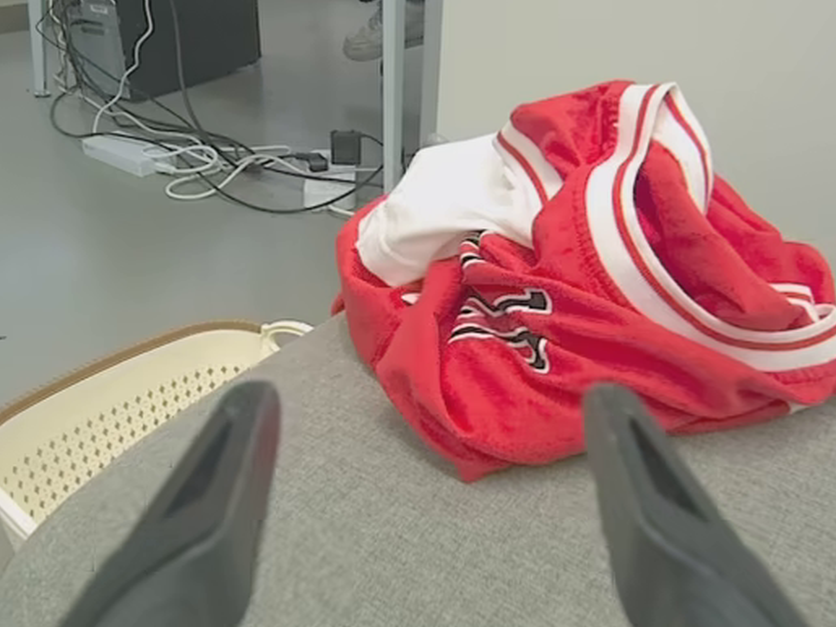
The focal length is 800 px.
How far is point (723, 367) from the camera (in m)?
0.28
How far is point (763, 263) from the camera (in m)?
0.34
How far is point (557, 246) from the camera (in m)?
0.30
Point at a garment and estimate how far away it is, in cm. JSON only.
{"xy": [562, 265], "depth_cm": 29.7}
